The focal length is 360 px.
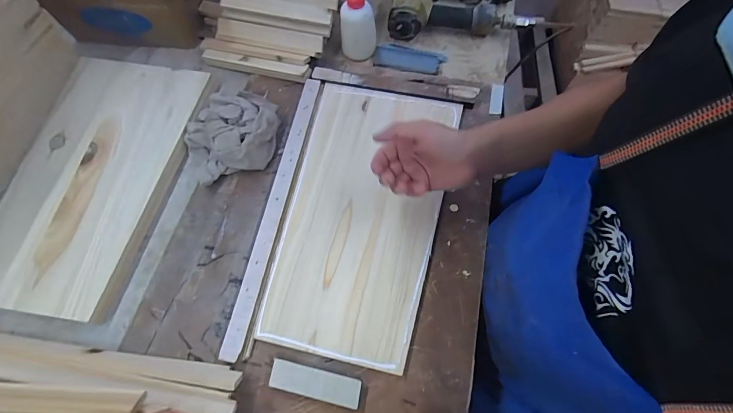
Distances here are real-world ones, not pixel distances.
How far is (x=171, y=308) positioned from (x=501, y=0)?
0.789 meters

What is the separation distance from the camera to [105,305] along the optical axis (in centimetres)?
49.4

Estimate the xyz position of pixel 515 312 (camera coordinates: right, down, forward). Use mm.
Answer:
(155, 111, 373)

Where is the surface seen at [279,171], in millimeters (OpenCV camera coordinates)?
(-134, -54, 553)

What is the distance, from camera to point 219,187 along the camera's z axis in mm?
557

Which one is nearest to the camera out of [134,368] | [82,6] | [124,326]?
[134,368]

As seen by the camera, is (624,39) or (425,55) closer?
(425,55)

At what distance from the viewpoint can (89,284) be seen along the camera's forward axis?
1.640ft

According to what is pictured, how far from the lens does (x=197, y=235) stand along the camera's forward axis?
52.7 cm

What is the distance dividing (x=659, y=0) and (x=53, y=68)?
1.637 m

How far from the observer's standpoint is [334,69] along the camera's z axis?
64.0 cm

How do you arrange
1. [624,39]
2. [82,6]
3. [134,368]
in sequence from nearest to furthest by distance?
1. [134,368]
2. [82,6]
3. [624,39]

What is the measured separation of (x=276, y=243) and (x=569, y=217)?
374 millimetres

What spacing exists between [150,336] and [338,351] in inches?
9.81

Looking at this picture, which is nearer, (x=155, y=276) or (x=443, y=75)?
(x=155, y=276)

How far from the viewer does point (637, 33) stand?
3.875 ft

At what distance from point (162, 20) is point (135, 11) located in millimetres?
41

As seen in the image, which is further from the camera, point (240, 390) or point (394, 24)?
point (394, 24)

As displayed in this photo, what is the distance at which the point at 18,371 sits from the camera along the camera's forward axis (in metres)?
0.397

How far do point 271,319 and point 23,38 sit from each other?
0.585 m

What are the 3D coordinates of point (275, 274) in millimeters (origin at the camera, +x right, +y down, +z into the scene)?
(-125, 93, 490)

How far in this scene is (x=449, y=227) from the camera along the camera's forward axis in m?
0.524

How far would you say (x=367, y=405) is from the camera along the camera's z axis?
0.433 metres
